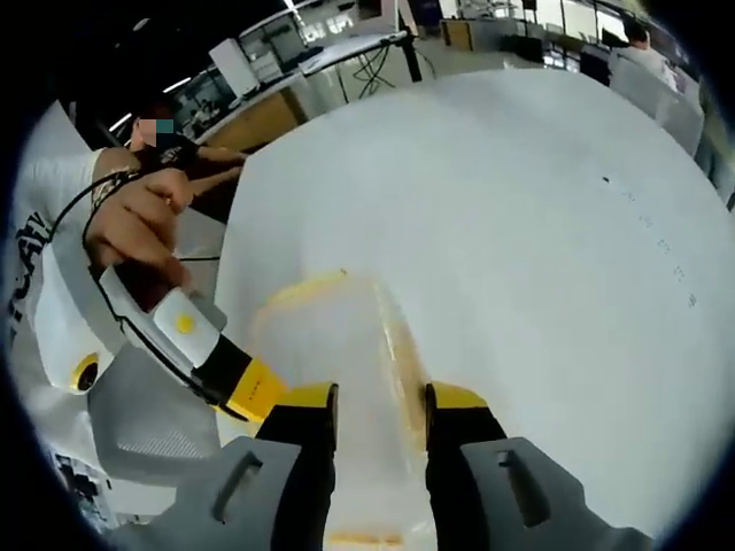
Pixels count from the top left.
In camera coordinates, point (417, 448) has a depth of 0.157 m.
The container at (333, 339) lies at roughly 0.223 m from the camera.
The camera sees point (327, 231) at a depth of 0.290 m.
